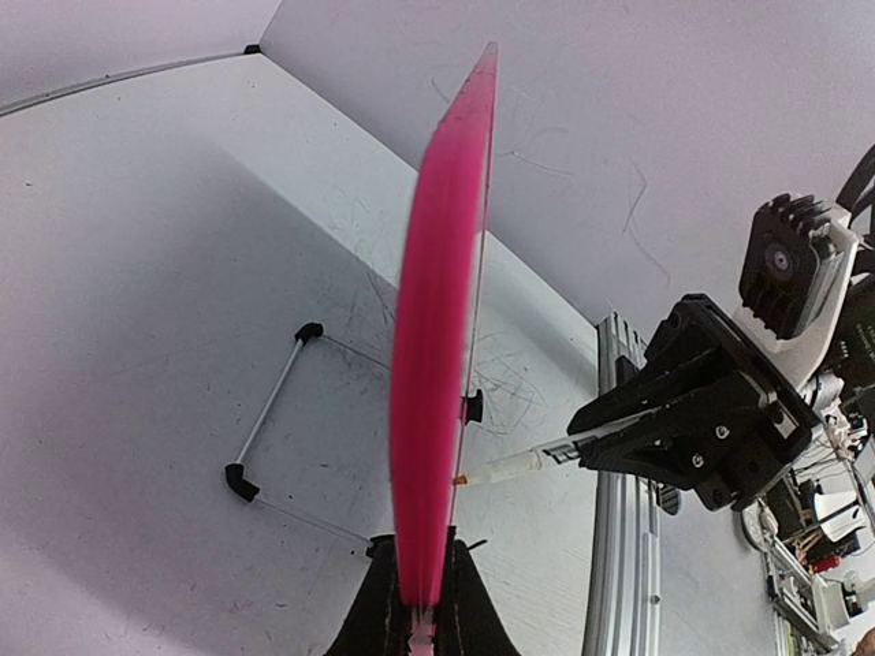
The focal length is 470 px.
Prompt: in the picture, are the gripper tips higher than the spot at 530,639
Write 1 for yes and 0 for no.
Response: 1.

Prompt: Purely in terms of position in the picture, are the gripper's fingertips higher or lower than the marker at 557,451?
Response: The gripper's fingertips are lower in the picture.

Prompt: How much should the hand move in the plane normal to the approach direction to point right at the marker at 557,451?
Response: Move 5.0 cm right and 3.2 cm down.

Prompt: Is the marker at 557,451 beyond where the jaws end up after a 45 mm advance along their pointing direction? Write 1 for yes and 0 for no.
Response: 1

